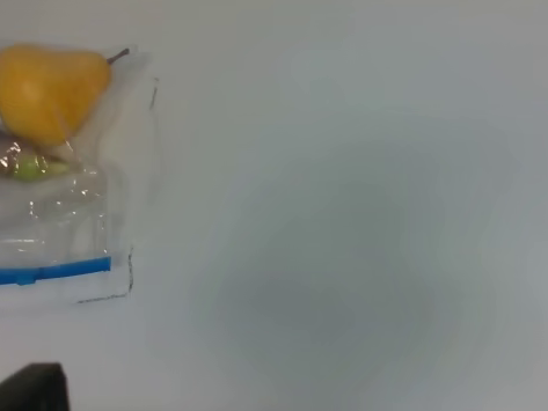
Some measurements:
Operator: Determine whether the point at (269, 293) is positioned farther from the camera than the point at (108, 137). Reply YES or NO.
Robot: NO
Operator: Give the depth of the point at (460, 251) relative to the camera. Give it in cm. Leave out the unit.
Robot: 44.6
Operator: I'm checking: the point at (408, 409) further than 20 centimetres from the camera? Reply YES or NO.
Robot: YES
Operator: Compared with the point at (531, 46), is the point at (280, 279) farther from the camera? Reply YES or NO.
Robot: NO
